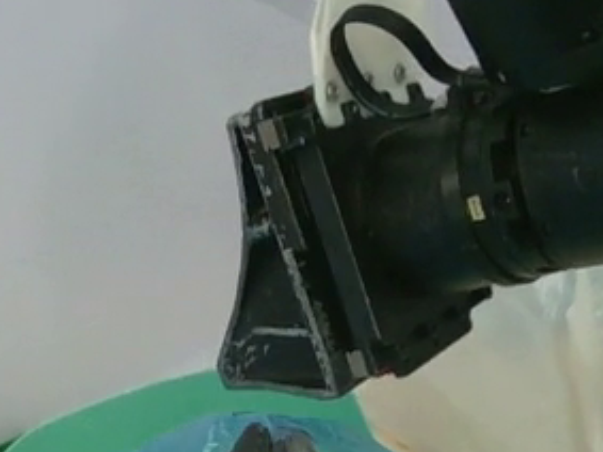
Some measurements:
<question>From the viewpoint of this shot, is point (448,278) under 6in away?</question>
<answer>No.</answer>
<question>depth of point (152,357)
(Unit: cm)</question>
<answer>~83.3cm.</answer>
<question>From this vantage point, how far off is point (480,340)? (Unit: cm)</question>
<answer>~72.4cm.</answer>
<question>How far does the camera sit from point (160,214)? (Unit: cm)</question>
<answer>~75.1cm.</answer>
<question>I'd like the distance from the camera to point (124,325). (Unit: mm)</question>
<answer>~799mm.</answer>
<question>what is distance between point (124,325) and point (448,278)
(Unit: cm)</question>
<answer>~55.7cm.</answer>
